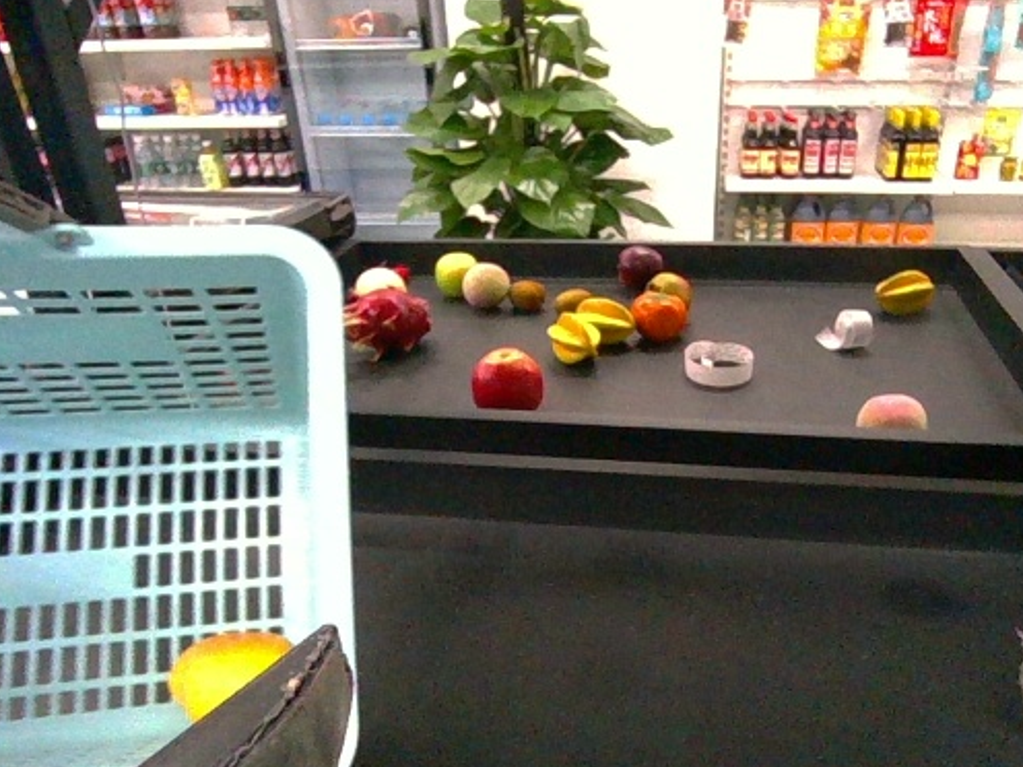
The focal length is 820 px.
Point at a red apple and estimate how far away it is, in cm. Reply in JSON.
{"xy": [510, 380], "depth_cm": 105.6}
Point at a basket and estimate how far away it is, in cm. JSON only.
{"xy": [126, 555], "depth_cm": 52.4}
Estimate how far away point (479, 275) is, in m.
1.412
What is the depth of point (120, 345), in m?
0.441
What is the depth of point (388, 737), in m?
0.625
